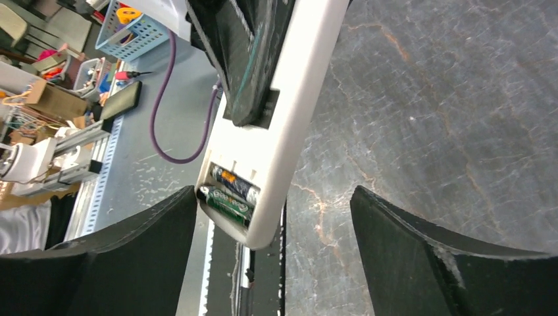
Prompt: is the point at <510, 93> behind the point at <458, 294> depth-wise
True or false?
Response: True.

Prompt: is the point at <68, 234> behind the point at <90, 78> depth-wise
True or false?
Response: False.

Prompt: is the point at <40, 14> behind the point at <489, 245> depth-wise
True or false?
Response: True.

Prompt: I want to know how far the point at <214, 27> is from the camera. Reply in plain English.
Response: In this image, the depth of the point at <214, 27> is roughly 0.140 meters.

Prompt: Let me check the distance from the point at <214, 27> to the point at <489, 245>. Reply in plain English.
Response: The direct distance between the point at <214, 27> and the point at <489, 245> works out to 0.140 meters.

